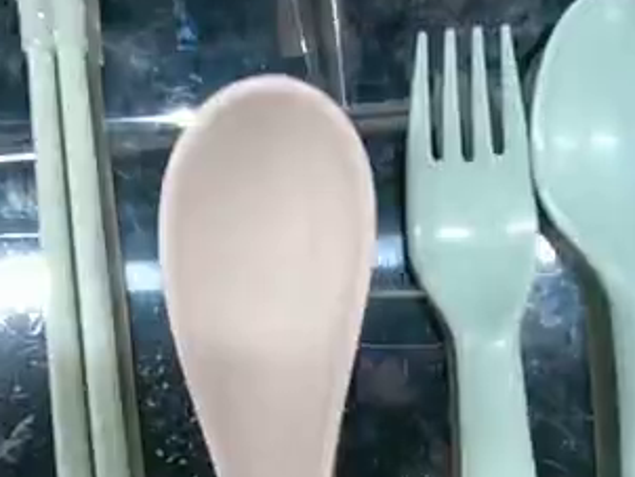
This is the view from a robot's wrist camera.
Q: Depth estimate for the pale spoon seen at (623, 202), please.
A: 15.5 cm
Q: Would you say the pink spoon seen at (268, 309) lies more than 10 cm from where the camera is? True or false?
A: true
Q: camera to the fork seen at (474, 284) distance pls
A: 15.8 cm
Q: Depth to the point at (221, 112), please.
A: 14.1 cm
